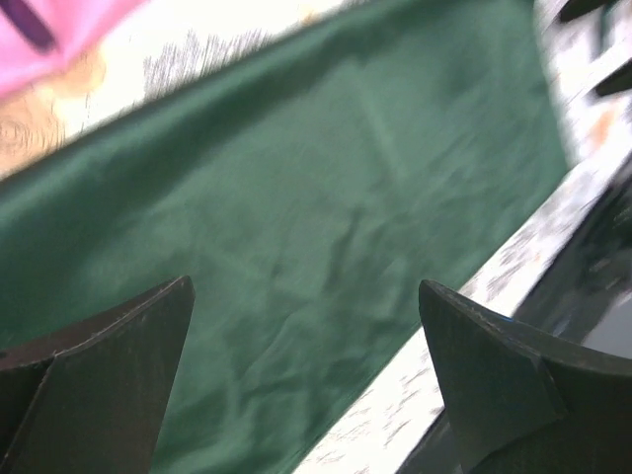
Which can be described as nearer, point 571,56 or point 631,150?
point 571,56

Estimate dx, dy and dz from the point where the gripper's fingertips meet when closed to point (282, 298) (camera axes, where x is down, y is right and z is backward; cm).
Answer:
(1.9, -1.5, -9.5)

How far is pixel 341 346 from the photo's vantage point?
27.0cm

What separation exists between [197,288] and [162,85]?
110mm

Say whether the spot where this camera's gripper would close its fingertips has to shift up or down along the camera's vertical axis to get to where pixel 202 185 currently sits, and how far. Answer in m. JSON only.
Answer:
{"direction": "up", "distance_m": 0.049}

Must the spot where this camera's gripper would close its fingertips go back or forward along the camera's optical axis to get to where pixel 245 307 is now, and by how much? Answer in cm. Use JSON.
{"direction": "forward", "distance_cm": 8.3}

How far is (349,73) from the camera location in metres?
0.261

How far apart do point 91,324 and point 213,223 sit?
128 mm

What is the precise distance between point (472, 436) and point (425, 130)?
0.247m

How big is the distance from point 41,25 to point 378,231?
22.2cm

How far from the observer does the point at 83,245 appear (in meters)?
0.186

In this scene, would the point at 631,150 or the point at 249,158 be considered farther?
the point at 631,150

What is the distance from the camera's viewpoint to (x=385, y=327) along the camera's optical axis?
291 millimetres

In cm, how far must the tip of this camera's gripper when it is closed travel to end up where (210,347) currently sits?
10.1

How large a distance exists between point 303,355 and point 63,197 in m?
0.165

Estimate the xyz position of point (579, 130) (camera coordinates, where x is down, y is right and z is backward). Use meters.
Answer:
(-0.122, 0.303, -0.427)

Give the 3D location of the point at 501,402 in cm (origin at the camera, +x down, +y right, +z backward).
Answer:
(3.7, 4.4, -8.7)

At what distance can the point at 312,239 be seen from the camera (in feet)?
0.830

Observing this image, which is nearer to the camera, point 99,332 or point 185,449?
point 99,332

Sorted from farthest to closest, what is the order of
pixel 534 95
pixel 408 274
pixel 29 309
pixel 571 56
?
pixel 571 56
pixel 534 95
pixel 408 274
pixel 29 309

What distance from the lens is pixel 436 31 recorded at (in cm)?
30.2

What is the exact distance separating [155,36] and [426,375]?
1.000ft

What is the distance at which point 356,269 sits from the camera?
27.3 cm

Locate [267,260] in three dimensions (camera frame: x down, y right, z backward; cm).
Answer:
(1.2, -2.5, -23.7)

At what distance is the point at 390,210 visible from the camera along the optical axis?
0.287 metres

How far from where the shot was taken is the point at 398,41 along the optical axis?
28.2 cm

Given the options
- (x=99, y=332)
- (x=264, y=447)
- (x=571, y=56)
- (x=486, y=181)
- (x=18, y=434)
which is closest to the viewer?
(x=18, y=434)
